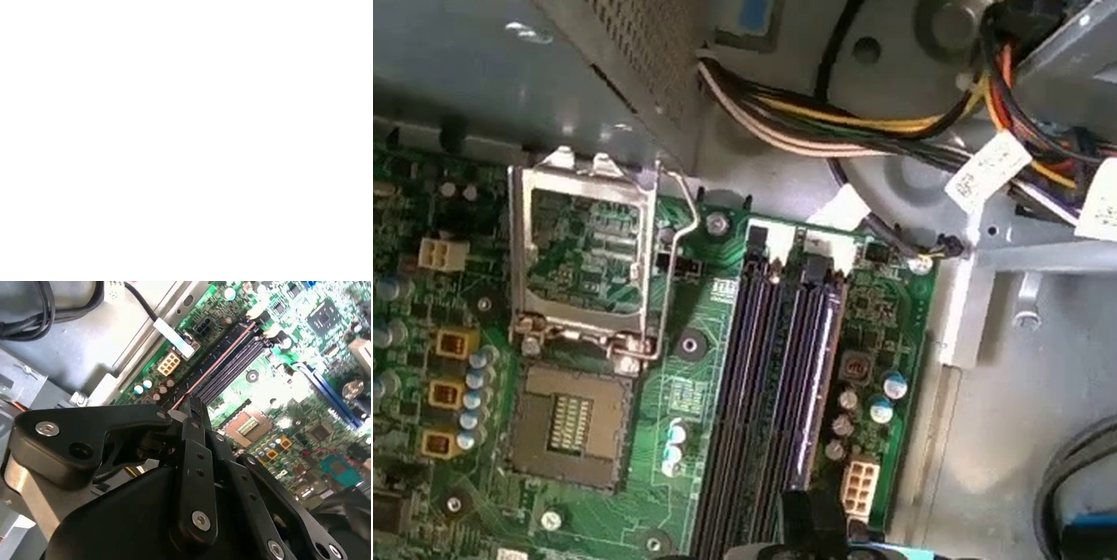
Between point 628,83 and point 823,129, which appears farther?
point 823,129

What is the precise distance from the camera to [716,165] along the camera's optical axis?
0.755 feet

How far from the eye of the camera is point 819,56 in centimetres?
22.7

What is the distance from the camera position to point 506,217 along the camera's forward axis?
22.4 cm

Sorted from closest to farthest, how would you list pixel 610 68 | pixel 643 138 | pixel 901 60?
pixel 610 68
pixel 643 138
pixel 901 60

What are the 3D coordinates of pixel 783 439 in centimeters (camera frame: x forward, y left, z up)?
(21.5, -1.4, -5.6)

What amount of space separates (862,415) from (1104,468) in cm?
10.1

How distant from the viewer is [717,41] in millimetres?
228

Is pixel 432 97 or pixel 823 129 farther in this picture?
pixel 823 129

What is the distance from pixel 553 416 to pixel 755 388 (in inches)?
2.91

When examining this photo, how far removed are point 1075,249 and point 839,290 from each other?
72 mm

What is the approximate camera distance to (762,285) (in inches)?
8.43

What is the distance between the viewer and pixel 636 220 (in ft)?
0.726

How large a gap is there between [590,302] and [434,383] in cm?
6.1

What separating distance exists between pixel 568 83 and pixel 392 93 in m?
0.089

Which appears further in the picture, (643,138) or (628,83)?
(643,138)

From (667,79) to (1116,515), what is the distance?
0.221m

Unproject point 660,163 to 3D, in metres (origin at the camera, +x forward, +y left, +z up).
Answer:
(0.193, 0.026, 0.035)

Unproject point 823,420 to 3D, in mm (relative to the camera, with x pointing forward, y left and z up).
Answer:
(211, -27, -48)

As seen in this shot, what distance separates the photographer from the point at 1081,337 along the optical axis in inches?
9.15

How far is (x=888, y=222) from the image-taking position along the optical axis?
0.227 meters

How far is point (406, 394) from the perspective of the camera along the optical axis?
0.227 metres

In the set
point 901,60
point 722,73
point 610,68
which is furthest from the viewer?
point 901,60
